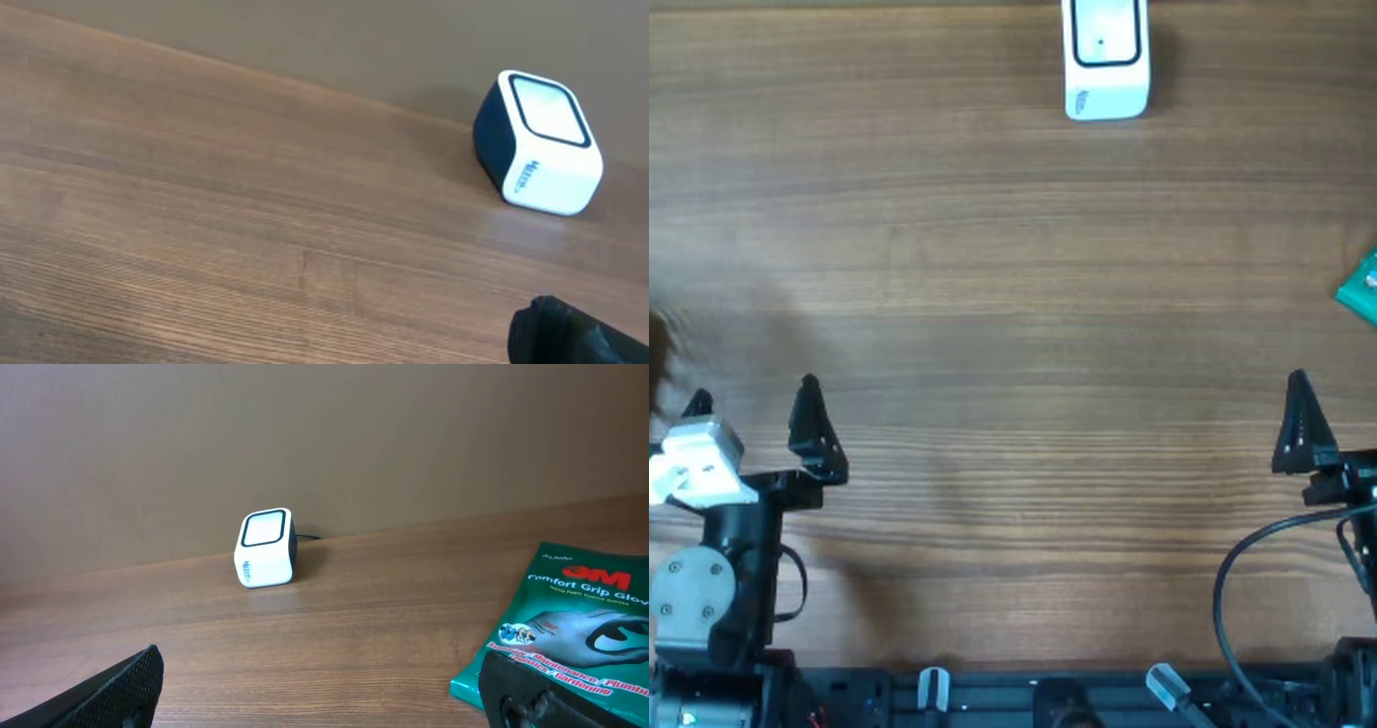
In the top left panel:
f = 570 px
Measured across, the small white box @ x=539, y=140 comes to 123 mm.
